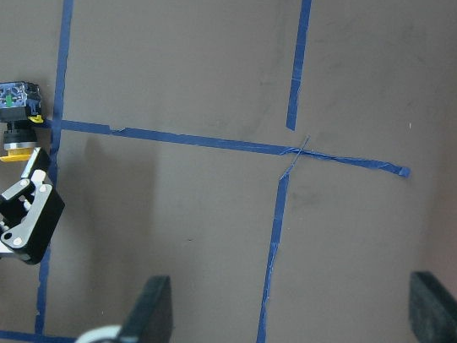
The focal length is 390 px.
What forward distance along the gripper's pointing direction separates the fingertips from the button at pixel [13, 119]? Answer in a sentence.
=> The approach-axis offset between the TCP and the button at pixel [13, 119] is 0.219 metres.
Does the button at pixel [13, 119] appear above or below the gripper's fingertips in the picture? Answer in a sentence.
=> In the picture, the button at pixel [13, 119] is above the gripper's fingertips.
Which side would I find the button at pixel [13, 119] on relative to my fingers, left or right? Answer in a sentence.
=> With the gripper as reference, the button at pixel [13, 119] sits to the left.
